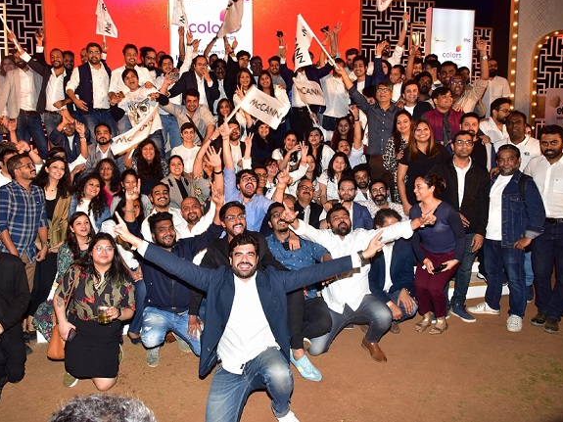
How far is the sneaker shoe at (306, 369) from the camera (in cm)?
322.9
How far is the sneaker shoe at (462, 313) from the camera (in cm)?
415.1
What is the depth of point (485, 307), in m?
4.367
